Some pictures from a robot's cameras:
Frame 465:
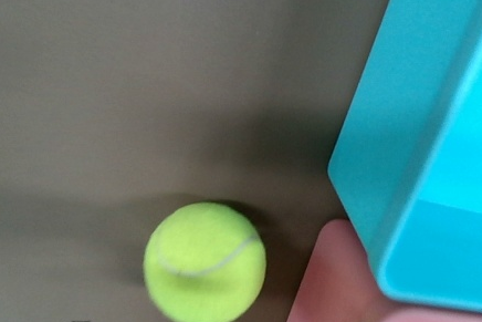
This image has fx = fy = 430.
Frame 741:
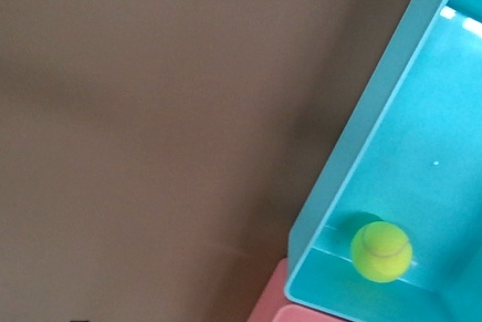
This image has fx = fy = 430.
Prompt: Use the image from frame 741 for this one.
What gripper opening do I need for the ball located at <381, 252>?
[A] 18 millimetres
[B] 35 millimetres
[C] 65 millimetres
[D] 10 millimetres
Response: [C]

